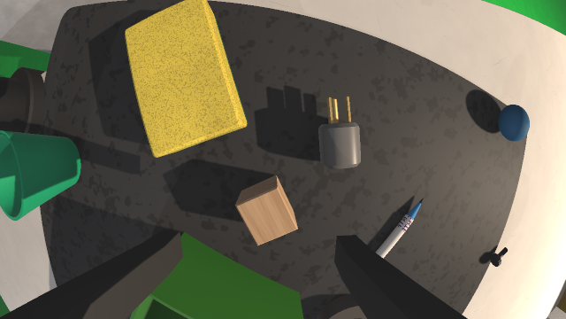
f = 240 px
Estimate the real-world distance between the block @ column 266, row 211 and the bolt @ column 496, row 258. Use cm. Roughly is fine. 30 centimeters
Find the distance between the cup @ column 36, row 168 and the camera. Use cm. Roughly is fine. 11 centimeters
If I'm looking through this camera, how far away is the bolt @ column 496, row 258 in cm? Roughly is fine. 19 centimeters
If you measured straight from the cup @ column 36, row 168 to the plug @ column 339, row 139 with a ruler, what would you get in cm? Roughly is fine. 22 centimeters
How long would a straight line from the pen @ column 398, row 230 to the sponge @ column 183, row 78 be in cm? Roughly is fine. 20 centimeters
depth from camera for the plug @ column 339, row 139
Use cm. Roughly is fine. 15 centimeters
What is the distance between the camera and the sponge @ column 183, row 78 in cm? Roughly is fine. 13 centimeters
